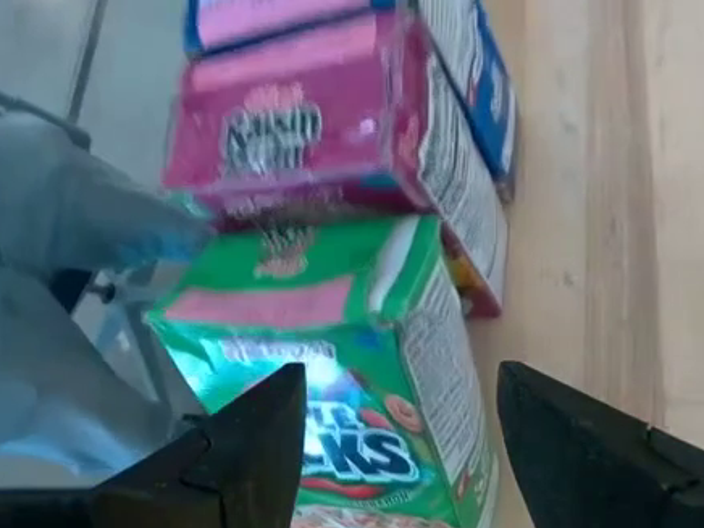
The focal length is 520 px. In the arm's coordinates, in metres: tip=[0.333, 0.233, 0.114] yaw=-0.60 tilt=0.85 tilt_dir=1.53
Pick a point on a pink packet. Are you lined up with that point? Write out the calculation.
Pink packet: at (299, 131)
Spot straight below the gripper: (425, 388)
Error right in the image ~ -0.017 m
Error up in the image ~ 0.059 m
Image right, in the arm's axes = (cos(yaw), sin(yaw)) = (cos(-0.60), sin(-0.60)) = (0.825, -0.565)
Image up, in the arm's axes = (-sin(yaw), cos(yaw)) = (0.565, 0.825)
Move = error right * image right + error up * image up = -0.017 * (0.825, -0.565) + 0.059 * (0.565, 0.825) = (0.019, 0.058) m
Target = tip + move = (0.333, 0.233) + (0.019, 0.058) = (0.352, 0.291) m
Length of the move = sqrt(0.019**2 + 0.058**2) = 0.061 m
Lined up (within 0.02 m)? 0.061 >= 0.02, so no
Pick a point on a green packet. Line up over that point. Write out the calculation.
Green packet: at (333, 402)
Spot straight below the gripper: (425, 388)
Error right in the image ~ -0.023 m
Error up in the image ~ -0.001 m
Image right, in the arm's axes = (cos(yaw), sin(yaw)) = (cos(-0.60), sin(-0.60)) = (0.825, -0.565)
Image up, in the arm's axes = (-sin(yaw), cos(yaw)) = (0.565, 0.825)
Move = error right * image right + error up * image up = -0.023 * (0.825, -0.565) + (-0.001) * (0.565, 0.825) = (-0.020, 0.012) m
Target = tip + move = (0.333, 0.233) + (-0.020, 0.012) = (0.313, 0.245) m
Length of the move = sqrt((-0.020)**2 + 0.012**2) = 0.023 m
Lined up to begin with (within 0.02 m)? 0.023 >= 0.02, so no
